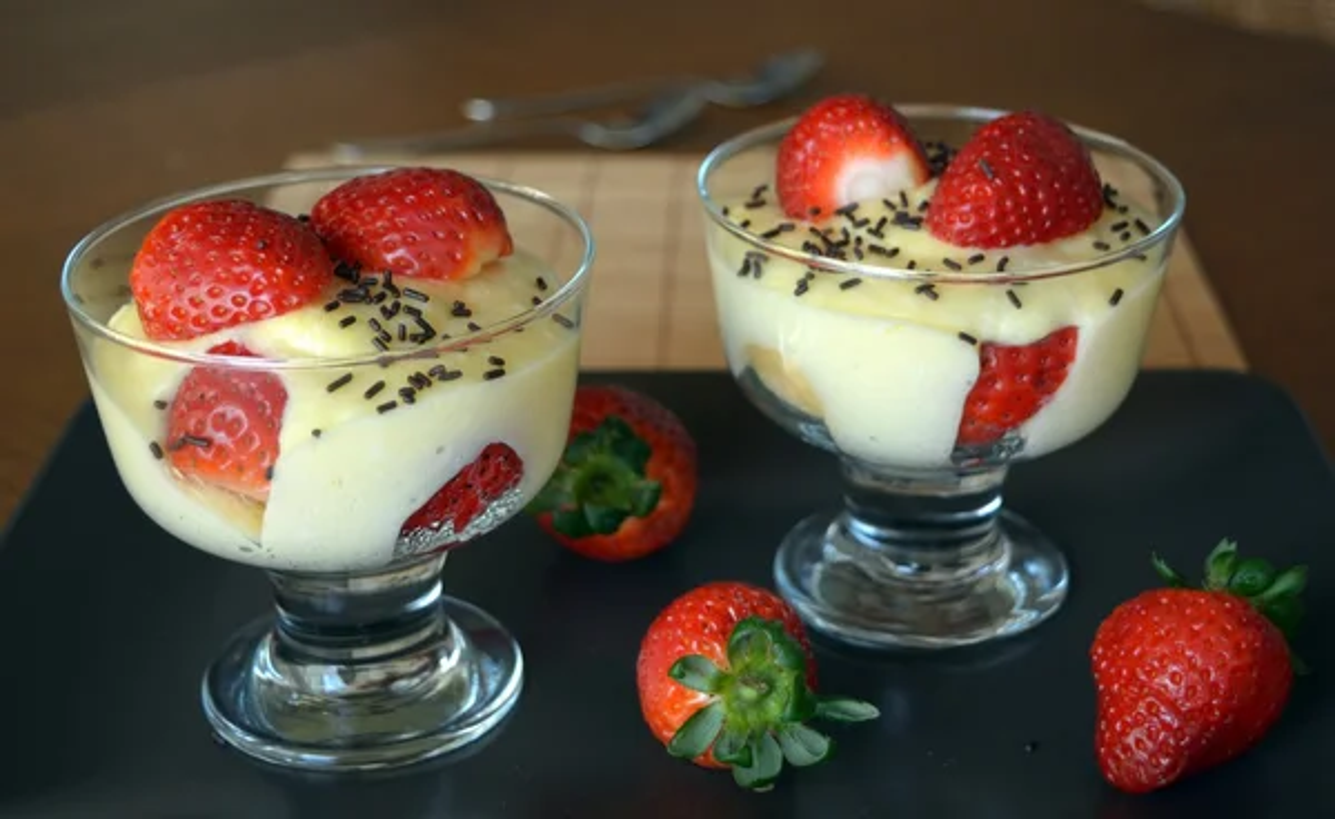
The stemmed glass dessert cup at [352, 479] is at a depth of 488 mm.
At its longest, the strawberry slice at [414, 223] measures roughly 34 mm.
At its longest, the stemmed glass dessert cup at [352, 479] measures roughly 105 mm.
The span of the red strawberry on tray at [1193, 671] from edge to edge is 34 mm.
